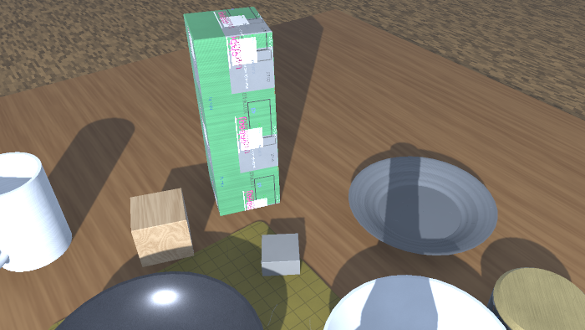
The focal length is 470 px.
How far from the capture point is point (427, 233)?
1.654 ft

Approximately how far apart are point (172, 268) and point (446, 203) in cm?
31.0

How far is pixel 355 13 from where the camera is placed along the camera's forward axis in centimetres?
274.7

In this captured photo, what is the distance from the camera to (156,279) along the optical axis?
417mm

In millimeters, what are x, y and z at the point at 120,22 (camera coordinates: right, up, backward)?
(-933, 776, -2657)

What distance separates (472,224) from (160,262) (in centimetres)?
33.0

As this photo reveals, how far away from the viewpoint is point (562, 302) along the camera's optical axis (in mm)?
392

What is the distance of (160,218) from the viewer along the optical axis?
0.461 m

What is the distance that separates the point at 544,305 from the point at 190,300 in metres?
0.305

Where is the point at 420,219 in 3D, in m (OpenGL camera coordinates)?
(0.143, -0.061, -0.521)

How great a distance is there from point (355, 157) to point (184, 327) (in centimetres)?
31.1

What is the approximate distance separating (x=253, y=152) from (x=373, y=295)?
19.1 cm

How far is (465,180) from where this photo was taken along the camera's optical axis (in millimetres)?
552

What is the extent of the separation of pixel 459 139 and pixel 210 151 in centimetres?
35.8

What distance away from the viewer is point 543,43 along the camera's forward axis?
239.3 centimetres

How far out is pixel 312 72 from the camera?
0.819m

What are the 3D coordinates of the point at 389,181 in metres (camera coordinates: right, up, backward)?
(0.118, -0.020, -0.568)

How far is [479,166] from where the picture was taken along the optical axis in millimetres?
602
